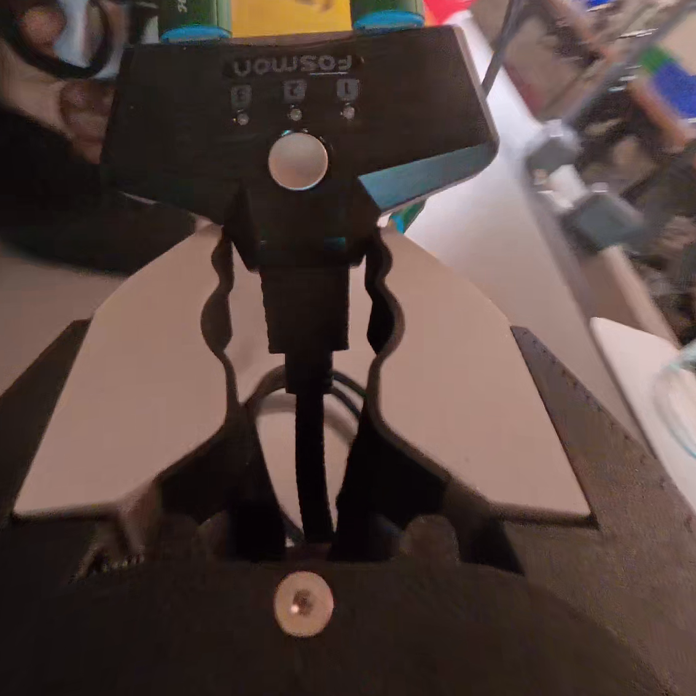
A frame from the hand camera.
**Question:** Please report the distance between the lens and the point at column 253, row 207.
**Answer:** Its depth is about 0.111 m.

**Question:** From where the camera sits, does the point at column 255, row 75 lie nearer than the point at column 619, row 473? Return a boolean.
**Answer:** false

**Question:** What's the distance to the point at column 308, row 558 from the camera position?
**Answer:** It's roughly 0.246 m from the lens.

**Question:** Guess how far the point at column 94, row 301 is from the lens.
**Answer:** Roughly 0.260 m.

